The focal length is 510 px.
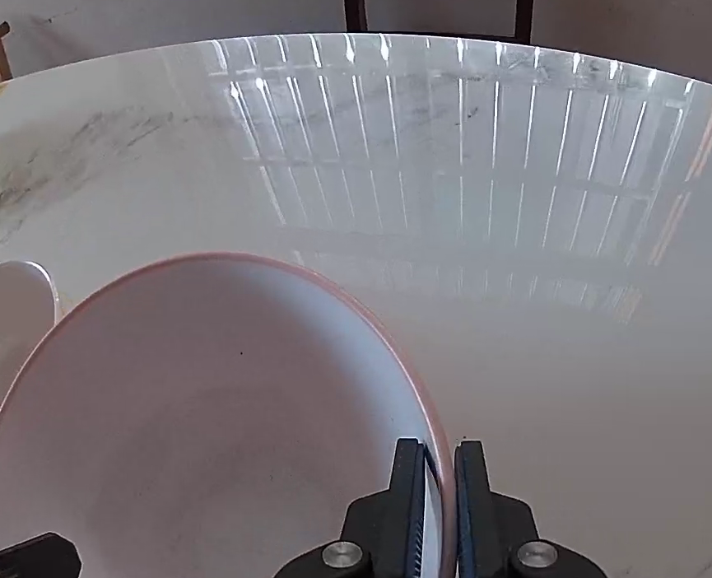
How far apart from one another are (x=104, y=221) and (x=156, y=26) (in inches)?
38.54

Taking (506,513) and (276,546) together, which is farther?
(276,546)

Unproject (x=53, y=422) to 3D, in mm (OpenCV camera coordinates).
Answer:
(-107, 43, 150)

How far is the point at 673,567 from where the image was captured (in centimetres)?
14.0

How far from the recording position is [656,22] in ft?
2.35

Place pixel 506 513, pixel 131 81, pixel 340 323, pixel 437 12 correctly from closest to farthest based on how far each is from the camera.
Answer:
pixel 506 513 → pixel 340 323 → pixel 131 81 → pixel 437 12

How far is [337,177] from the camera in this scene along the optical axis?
28.4 centimetres

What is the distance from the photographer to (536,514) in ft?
0.54

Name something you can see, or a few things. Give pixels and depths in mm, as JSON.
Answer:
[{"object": "white marble table", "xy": [689, 385], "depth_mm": 179}]

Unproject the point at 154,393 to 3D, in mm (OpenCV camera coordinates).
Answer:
(-72, 35, 167)

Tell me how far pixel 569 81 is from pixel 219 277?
0.28m

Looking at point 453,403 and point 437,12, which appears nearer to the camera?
point 453,403

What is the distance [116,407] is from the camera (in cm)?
16.3

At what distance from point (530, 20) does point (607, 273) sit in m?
0.77

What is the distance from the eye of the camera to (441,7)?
0.85m

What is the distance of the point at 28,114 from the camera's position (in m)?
0.45

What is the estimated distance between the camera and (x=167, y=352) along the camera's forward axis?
165 millimetres

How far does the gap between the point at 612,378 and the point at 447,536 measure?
13.1cm
